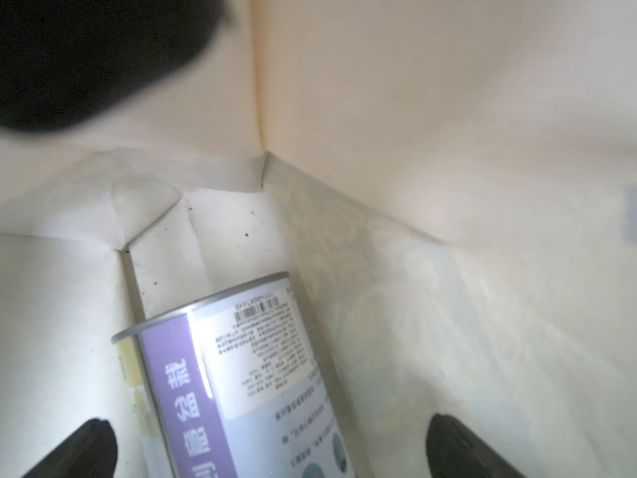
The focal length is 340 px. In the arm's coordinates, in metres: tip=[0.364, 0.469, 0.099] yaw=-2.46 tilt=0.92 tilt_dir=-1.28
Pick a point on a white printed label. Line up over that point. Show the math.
White printed label: pixel (258, 357)
Spot straight below the gripper: (269, 431)
Error right in the image ≈ -0.005 m
Error up in the image ≈ 0.019 m
Image right, in the arm's axes = (cos(yaw), sin(yaw)) = (cos(-2.46), sin(-2.46)) = (-0.777, -0.630)
Image up, in the arm's axes = (-sin(yaw), cos(yaw)) = (0.630, -0.777)
Move = error right · image right + error up · image up = -0.005 · (-0.777, -0.630) + 0.019 · (0.630, -0.777) = (0.016, -0.012) m
Goal = tip + move = (0.364, 0.469) + (0.016, -0.012) = (0.380, 0.457) m
Distance to move = √(0.016² + (-0.012)²) = 0.02000 m
Lined up before the move (within 0.02 m)? 0.02000 ≥ 0.02, so no
